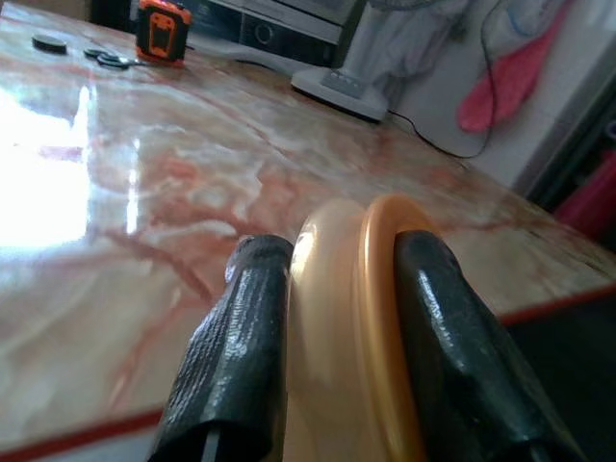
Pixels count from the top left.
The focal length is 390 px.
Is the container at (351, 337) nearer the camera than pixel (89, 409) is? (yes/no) Yes
